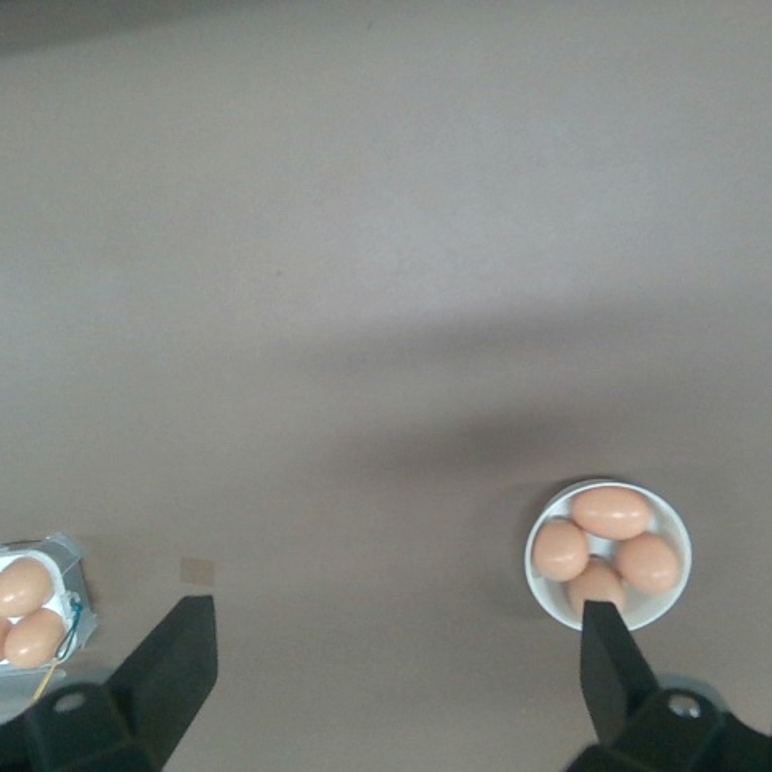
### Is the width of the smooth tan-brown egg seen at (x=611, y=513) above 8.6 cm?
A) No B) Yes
A

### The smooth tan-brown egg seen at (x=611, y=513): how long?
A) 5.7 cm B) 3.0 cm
A

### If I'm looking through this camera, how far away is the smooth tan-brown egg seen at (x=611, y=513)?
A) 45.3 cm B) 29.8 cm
A

